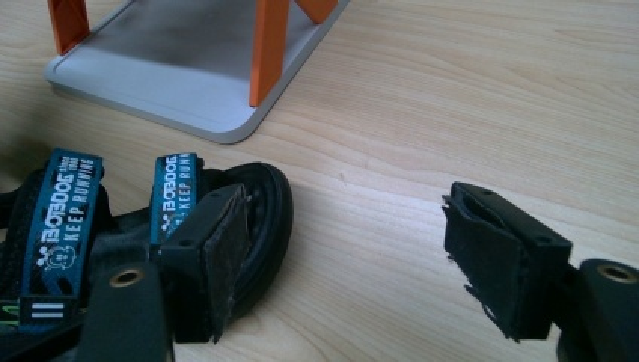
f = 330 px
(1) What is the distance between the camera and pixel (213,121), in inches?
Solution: 9.5 inches
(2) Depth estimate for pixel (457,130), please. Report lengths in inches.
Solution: 8.7 inches
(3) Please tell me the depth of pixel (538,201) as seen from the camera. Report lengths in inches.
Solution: 7.4 inches
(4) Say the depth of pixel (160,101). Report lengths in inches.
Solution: 10.5 inches
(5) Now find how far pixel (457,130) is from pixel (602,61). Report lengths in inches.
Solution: 4.9 inches
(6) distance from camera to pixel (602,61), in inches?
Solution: 9.3 inches
